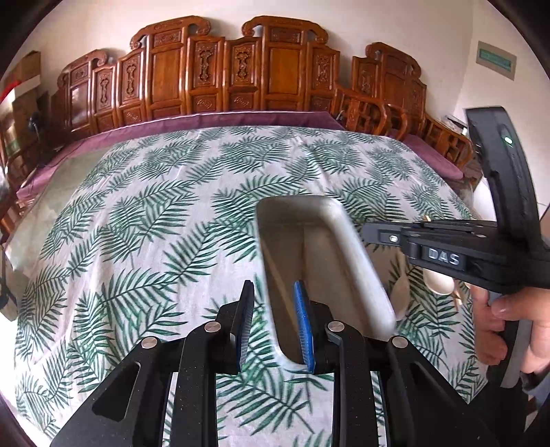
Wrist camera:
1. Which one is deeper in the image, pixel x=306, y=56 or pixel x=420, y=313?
Pixel x=306, y=56.
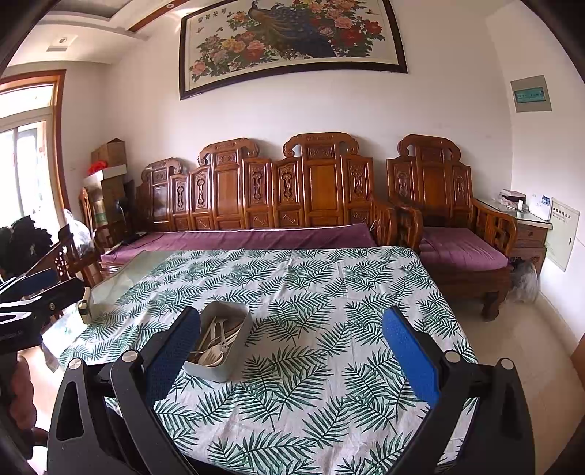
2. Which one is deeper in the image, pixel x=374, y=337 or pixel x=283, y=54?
Pixel x=283, y=54.
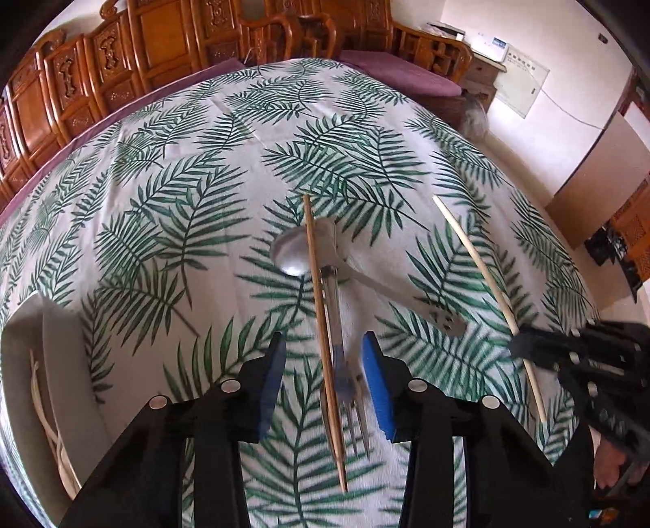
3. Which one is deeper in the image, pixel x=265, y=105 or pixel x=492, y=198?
Pixel x=265, y=105.
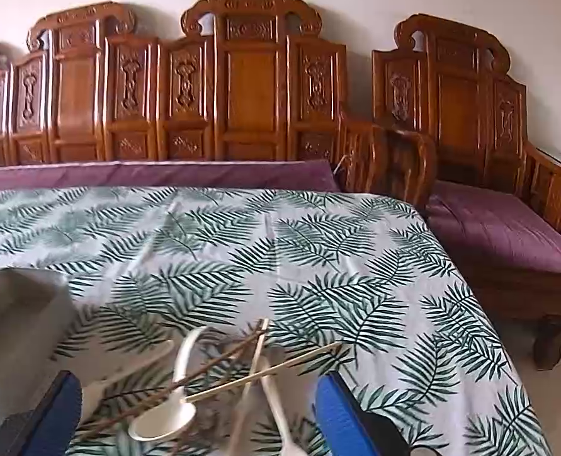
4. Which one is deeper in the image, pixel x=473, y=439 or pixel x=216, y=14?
Pixel x=216, y=14.
